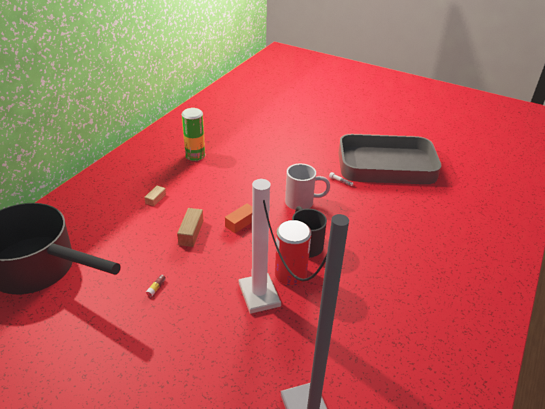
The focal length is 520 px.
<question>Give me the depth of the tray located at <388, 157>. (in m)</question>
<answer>The distance from the camera to the tray located at <388, 157> is 1.43 metres.</answer>
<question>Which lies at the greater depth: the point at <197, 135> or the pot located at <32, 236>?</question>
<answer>Between the point at <197, 135> and the pot located at <32, 236>, the more distant from the lens is the point at <197, 135>.</answer>
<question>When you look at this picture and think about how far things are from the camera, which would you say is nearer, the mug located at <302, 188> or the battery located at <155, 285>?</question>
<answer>Between the mug located at <302, 188> and the battery located at <155, 285>, the one more in the foreground is the battery.</answer>
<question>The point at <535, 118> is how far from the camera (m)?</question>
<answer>The point at <535, 118> sits 1.63 metres from the camera.</answer>
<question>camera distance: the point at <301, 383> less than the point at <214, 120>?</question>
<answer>yes</answer>
